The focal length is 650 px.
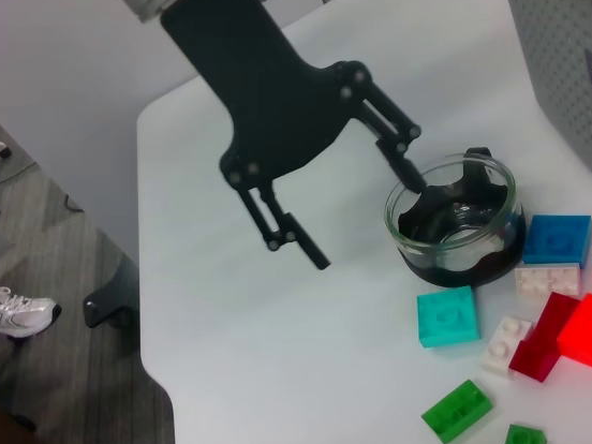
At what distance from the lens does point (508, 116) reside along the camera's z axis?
1.530ft

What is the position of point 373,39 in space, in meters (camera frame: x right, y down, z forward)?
(0.073, -0.172, 0.616)

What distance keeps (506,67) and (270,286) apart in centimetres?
24.6

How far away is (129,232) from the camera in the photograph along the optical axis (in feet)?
2.722

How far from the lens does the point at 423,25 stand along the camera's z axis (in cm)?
59.3

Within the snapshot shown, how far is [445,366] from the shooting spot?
360 millimetres

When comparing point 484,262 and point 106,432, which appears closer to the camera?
point 484,262

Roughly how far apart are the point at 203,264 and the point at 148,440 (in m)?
0.976

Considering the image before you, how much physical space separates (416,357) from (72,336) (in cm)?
148.3

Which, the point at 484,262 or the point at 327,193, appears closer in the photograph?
the point at 484,262

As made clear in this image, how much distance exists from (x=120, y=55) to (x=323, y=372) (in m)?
0.439

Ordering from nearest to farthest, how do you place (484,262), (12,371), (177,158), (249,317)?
(484,262)
(249,317)
(177,158)
(12,371)

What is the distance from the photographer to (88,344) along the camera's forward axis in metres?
1.634

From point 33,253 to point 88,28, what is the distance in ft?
5.094

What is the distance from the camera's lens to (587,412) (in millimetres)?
312

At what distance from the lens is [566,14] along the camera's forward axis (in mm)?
311

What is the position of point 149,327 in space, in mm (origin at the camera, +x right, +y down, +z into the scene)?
(-110, 80, 487)

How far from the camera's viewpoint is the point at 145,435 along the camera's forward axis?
1.365m

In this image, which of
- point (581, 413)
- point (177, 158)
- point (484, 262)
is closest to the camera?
point (581, 413)

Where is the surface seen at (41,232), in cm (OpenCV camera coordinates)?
(-82.7, 3.3, 211.3)

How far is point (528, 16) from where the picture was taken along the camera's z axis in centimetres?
36.8

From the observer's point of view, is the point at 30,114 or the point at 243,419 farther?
the point at 30,114

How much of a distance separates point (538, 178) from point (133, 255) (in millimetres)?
585
